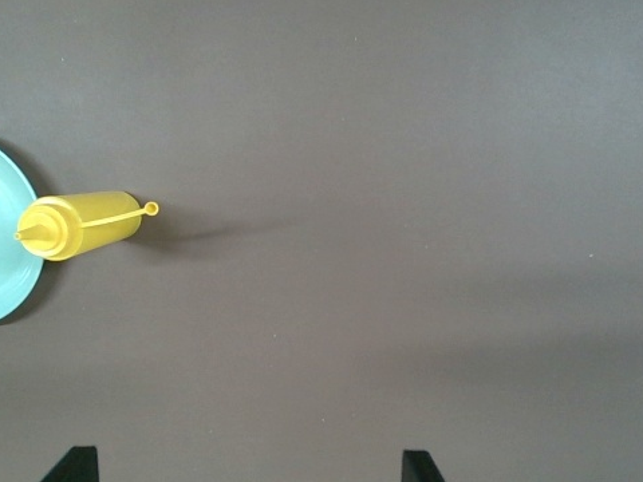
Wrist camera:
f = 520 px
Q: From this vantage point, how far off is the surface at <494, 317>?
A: 0.528 meters
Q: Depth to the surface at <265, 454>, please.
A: 0.543 meters
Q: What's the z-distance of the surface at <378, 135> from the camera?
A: 0.502 meters
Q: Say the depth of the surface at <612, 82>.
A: 0.502 meters
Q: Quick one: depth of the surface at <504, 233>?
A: 0.517 meters
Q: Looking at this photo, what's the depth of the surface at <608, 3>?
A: 0.493 meters
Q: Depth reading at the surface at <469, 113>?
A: 0.502 meters
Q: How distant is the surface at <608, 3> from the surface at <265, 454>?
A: 0.547 meters
